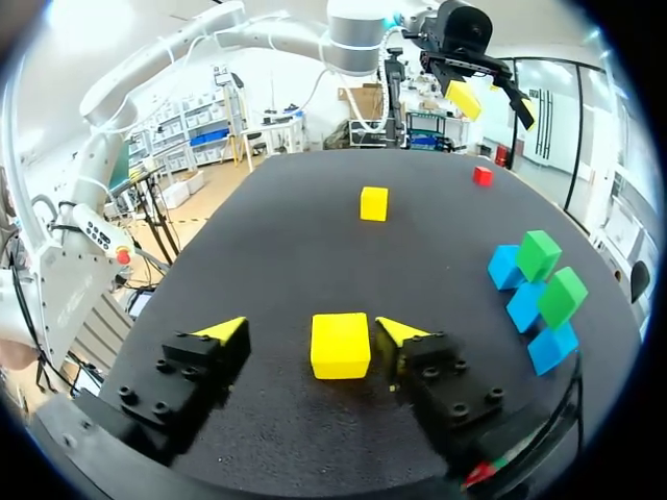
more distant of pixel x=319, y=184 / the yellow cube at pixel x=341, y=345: pixel x=319, y=184
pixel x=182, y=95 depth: 3066 millimetres
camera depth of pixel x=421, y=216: 256 millimetres
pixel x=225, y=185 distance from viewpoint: 2739 millimetres
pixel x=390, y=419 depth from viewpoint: 86 millimetres
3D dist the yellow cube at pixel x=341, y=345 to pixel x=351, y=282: 80 millimetres
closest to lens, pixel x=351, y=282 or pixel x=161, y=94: pixel x=351, y=282
